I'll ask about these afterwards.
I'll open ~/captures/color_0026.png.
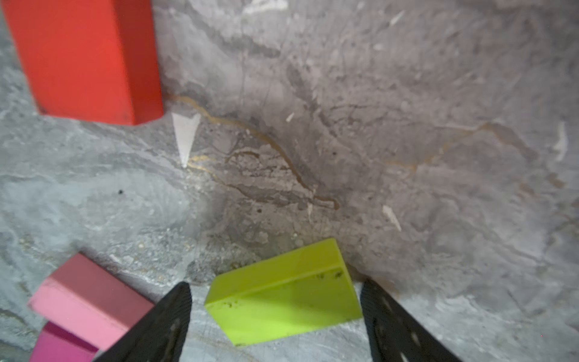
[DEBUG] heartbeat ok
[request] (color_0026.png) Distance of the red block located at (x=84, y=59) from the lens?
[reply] 2.1 inches
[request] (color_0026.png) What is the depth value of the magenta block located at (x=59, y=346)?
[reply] 4.2 inches
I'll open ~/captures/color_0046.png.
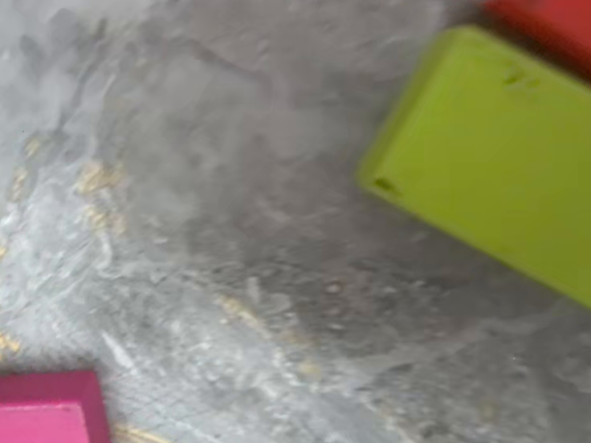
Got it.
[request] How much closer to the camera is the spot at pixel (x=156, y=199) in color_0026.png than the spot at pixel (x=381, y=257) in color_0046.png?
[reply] 1.8 inches
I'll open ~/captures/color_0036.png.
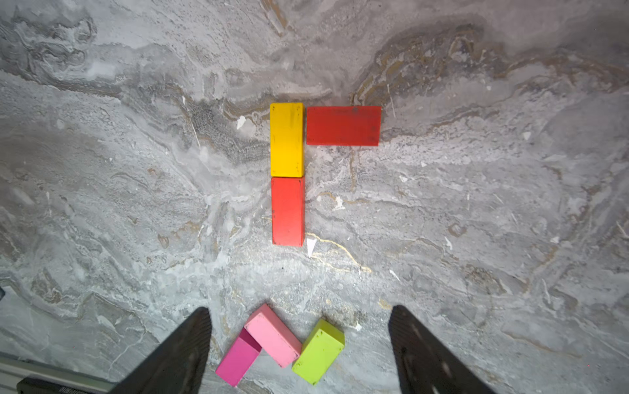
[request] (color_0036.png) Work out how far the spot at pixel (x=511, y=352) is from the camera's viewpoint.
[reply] 8.2 inches
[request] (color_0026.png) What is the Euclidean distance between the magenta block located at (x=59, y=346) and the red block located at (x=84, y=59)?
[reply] 5.5 inches
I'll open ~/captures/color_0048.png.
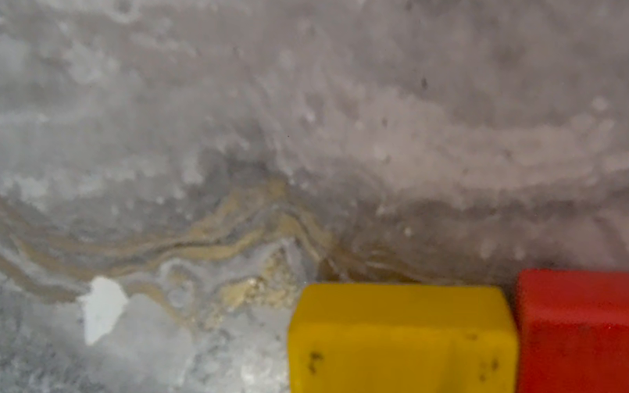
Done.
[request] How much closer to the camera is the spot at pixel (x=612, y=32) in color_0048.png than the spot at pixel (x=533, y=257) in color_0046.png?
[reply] 2.2 inches
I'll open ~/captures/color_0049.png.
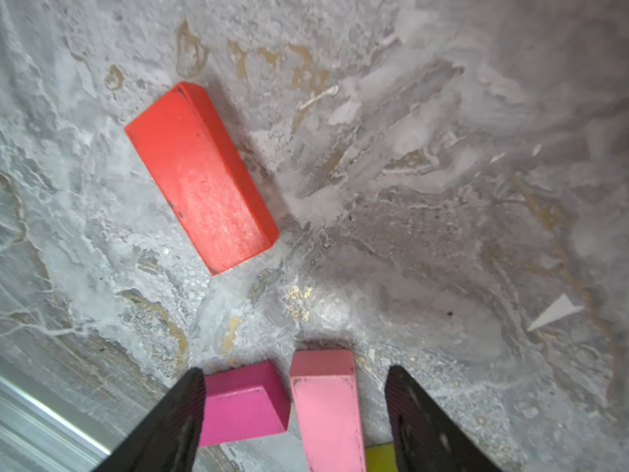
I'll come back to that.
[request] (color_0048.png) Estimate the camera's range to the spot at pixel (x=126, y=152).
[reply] 3.3 inches
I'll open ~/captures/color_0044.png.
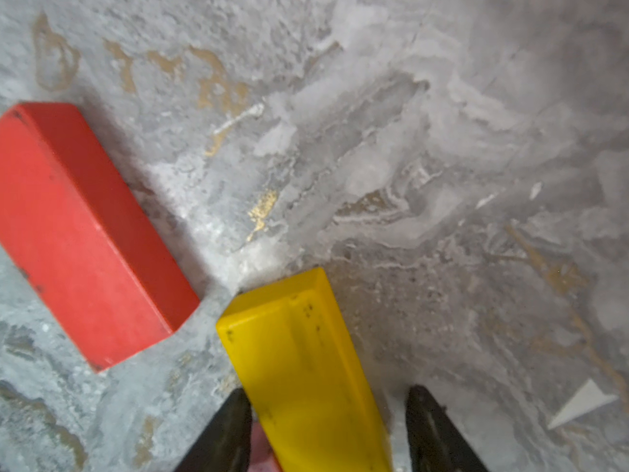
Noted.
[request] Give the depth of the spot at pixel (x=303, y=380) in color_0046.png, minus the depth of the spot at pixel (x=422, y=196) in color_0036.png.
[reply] -2.4 inches
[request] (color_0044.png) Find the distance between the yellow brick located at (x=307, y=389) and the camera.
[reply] 3.2 inches
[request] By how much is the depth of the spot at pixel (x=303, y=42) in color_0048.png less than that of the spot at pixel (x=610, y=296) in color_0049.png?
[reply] 1.4 inches
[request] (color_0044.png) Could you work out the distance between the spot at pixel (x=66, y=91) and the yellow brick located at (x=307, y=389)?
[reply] 3.7 inches
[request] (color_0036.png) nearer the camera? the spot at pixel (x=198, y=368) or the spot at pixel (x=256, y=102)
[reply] The spot at pixel (x=198, y=368)
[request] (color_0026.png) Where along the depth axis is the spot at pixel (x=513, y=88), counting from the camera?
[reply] 2.4 inches
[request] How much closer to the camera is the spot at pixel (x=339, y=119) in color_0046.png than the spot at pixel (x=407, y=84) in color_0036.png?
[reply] 2.4 inches
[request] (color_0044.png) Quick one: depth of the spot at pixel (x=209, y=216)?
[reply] 3.6 inches
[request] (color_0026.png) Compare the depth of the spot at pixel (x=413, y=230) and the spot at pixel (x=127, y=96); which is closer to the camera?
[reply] The spot at pixel (x=127, y=96)
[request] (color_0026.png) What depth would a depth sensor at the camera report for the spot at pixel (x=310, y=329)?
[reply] 3.5 inches
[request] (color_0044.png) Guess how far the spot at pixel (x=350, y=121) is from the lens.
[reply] 3.1 inches
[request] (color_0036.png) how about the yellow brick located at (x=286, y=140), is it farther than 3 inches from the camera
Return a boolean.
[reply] True
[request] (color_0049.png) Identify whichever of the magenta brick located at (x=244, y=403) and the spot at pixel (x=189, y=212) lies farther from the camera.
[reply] The magenta brick located at (x=244, y=403)
